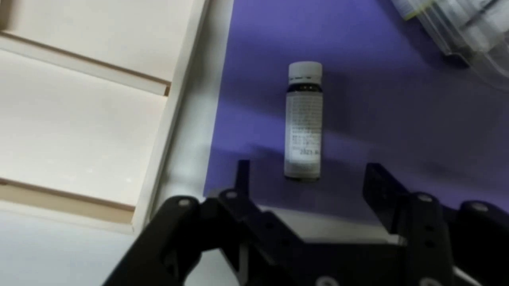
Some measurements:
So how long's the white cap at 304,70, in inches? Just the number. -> 0.9
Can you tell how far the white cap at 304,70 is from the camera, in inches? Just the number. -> 7.8
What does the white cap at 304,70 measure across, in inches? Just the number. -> 0.6
